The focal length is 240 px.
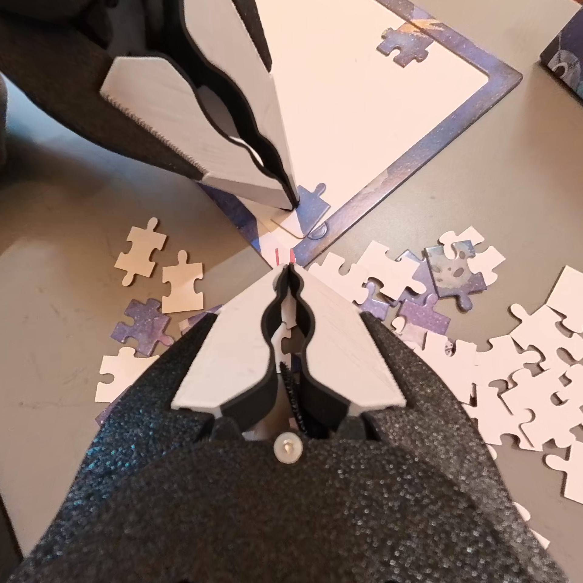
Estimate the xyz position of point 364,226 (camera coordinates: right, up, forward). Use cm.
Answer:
(4.7, 4.2, 15.8)

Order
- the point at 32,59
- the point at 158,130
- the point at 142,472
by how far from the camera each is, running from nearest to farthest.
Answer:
the point at 142,472 → the point at 32,59 → the point at 158,130

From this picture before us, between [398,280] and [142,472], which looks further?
[398,280]

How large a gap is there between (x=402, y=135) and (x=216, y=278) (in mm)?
160

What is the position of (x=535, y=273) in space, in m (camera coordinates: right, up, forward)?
(0.142, 0.011, 0.142)

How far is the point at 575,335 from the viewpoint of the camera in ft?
0.435

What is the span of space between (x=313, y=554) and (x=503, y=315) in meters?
0.158

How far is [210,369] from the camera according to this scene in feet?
0.240

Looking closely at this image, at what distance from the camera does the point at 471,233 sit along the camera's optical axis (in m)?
0.150

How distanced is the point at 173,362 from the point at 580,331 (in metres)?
0.202

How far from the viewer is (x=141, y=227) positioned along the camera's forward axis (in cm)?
17.3

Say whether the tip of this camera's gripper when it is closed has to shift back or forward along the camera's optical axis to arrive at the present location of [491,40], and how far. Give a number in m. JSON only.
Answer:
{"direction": "forward", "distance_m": 0.024}

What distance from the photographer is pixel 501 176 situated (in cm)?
15.6

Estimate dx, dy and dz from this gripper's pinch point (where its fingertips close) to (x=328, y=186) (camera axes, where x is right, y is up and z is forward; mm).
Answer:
(26, 56, 13)

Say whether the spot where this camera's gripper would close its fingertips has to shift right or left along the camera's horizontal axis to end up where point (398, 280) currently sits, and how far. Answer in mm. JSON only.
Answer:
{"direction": "right", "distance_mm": 65}

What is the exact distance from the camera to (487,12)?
0.181 metres

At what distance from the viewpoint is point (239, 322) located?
9.1 centimetres

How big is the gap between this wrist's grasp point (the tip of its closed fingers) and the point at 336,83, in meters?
0.146

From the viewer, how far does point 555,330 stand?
0.440 feet

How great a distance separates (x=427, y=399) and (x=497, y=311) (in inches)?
4.45

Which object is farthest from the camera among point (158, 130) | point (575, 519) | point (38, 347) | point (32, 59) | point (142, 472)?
point (38, 347)

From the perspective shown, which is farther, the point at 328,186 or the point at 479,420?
the point at 328,186

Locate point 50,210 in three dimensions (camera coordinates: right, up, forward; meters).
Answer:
(-0.180, 0.060, 0.182)

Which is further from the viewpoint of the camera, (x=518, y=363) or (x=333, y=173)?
(x=333, y=173)

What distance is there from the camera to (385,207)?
15.9 cm

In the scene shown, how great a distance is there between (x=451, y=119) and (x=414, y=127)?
1.00 inches

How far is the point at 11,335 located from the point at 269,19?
0.306 m
